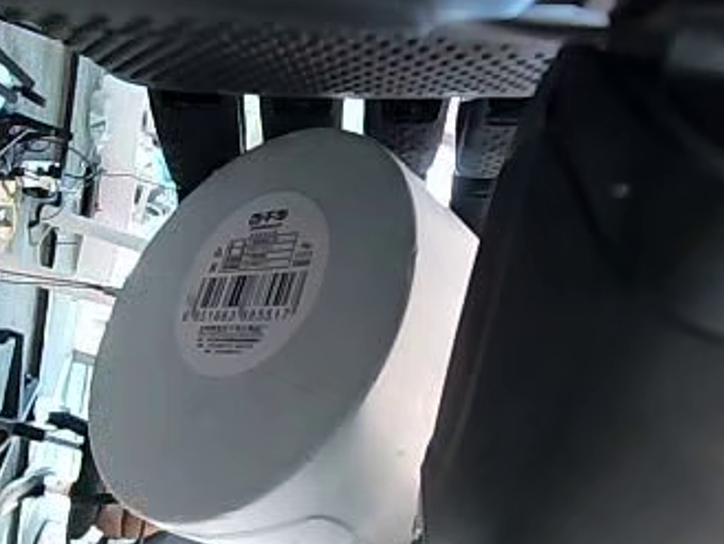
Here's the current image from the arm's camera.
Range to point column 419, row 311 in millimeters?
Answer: 83
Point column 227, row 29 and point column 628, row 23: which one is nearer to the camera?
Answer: point column 628, row 23
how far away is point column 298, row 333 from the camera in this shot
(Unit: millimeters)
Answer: 91
